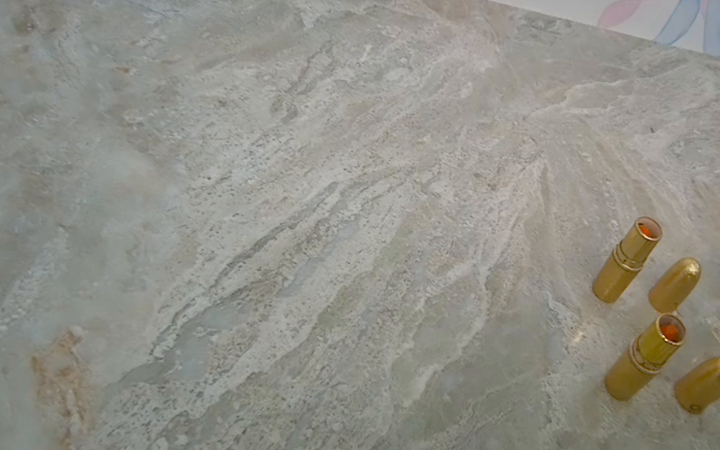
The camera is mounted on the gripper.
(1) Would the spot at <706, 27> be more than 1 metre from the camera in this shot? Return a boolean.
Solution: False
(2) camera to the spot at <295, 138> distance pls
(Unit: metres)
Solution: Its depth is about 0.368 metres.
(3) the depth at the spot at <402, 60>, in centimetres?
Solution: About 43.3 centimetres from the camera.
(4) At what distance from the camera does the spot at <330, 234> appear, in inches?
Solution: I'd estimate 12.7 inches.
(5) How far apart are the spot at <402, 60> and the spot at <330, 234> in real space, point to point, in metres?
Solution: It's about 0.178 metres.
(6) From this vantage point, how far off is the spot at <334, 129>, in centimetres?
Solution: Roughly 37.7 centimetres.
